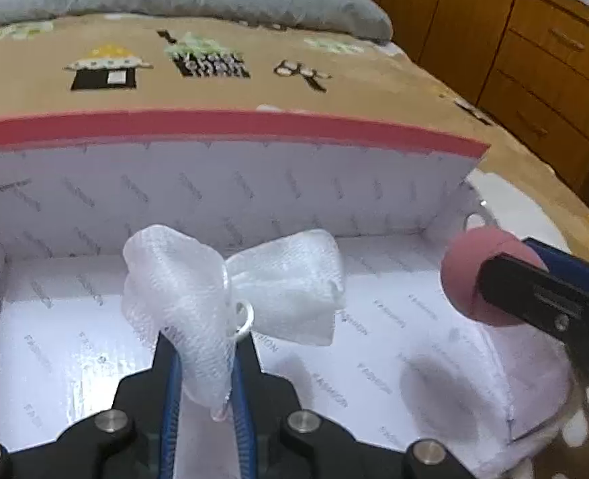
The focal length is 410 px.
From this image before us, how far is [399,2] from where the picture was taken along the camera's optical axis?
5.424ft

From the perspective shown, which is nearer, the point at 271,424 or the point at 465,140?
the point at 271,424

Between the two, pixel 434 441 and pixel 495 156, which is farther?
pixel 495 156

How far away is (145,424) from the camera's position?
0.076 metres

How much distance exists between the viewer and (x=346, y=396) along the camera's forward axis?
0.625ft

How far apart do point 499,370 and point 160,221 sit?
0.219 m

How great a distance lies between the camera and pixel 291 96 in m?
0.474

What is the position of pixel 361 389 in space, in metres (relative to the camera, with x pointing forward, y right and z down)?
(0.196, 0.036, 0.074)

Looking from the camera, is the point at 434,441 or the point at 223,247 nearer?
the point at 434,441

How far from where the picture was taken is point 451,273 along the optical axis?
15.8 cm

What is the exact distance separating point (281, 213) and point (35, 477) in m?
0.184

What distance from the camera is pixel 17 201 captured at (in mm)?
156

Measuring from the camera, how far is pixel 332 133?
0.622 feet

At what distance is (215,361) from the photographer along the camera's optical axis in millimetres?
105

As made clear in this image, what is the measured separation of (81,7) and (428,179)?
2.262 ft

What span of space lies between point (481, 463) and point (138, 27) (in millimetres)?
720

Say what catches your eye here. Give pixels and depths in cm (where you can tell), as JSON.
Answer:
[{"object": "white mesh bath puff", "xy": [237, 297]}, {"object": "pink-edged raised lid", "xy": [217, 129], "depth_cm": 16.8}]

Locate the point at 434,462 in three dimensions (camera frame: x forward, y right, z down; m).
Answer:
(0.070, 0.030, 0.043)
